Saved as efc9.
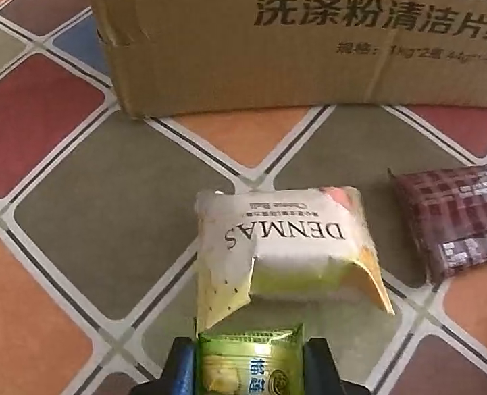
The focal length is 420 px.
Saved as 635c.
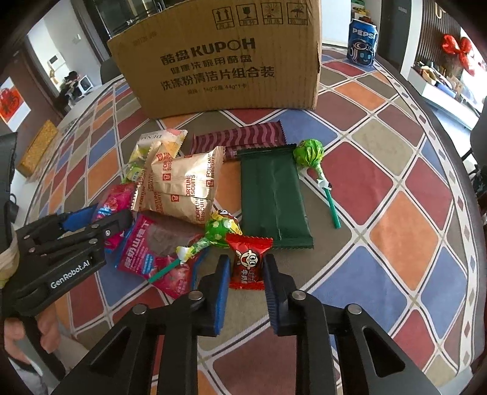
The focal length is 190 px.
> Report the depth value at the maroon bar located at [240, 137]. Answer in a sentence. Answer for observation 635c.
That's 17.2 cm.
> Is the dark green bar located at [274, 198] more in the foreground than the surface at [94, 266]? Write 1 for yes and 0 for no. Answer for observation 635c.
0
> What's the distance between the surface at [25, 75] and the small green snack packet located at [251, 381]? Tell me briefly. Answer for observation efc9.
Best guess: 18.2 cm.
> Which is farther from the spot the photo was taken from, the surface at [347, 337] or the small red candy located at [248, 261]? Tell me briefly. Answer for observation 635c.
Probably the small red candy located at [248, 261].
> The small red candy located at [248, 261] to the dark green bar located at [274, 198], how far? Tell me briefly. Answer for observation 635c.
5.1 cm
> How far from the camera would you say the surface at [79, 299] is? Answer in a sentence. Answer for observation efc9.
It's about 13.1 cm away.
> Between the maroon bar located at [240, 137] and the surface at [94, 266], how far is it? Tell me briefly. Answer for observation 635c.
About 16.4 cm apart.
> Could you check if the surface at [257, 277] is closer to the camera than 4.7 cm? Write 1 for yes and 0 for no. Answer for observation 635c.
0
